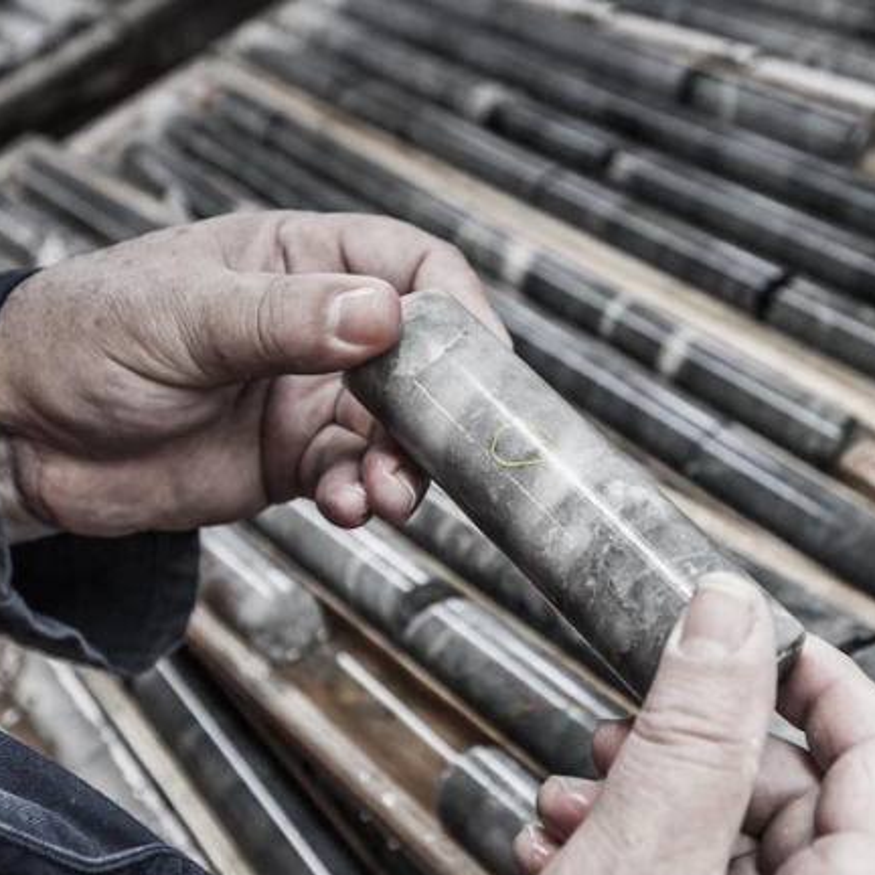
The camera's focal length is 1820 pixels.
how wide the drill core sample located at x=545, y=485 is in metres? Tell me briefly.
Approximately 0.036 m.
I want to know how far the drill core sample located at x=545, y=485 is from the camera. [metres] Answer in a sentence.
The drill core sample located at x=545, y=485 sits about 0.447 m away.
